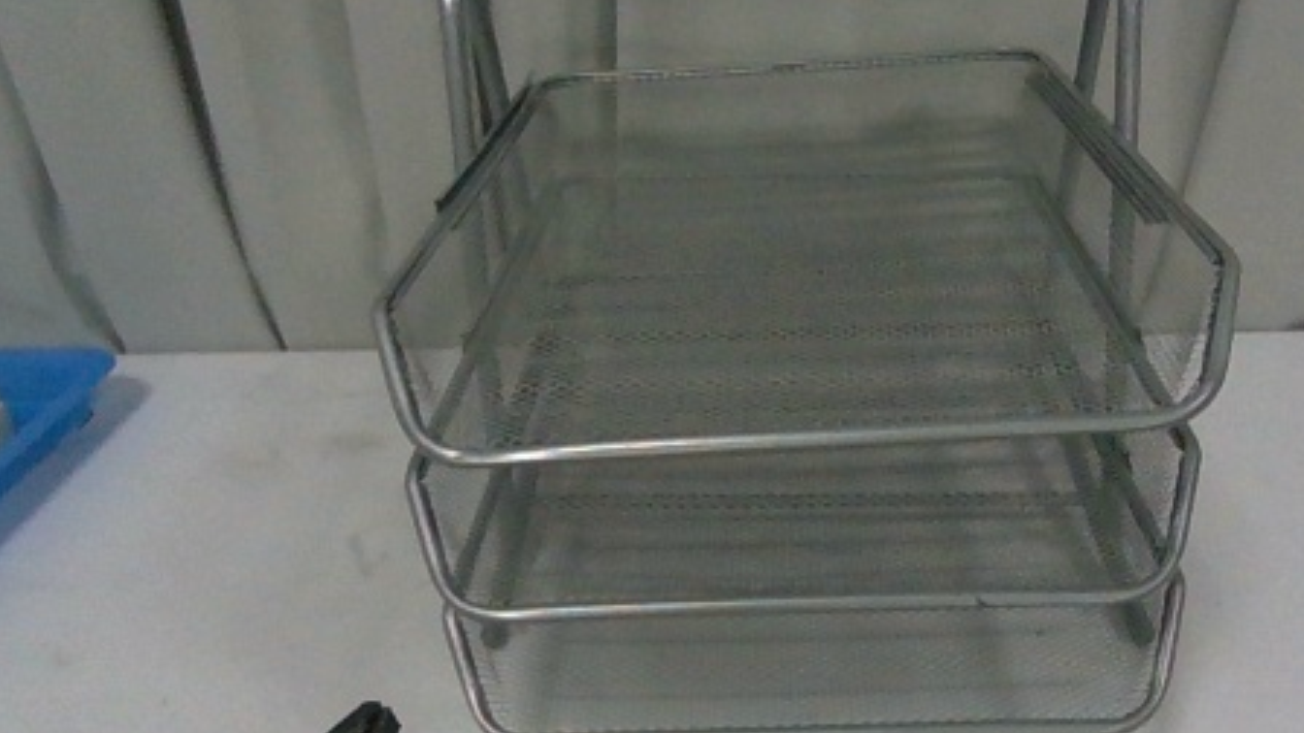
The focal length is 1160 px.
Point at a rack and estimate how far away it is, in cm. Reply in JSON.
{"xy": [938, 493], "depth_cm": 57.8}
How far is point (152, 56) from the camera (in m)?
0.637
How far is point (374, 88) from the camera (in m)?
0.629
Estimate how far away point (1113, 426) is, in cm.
33.2
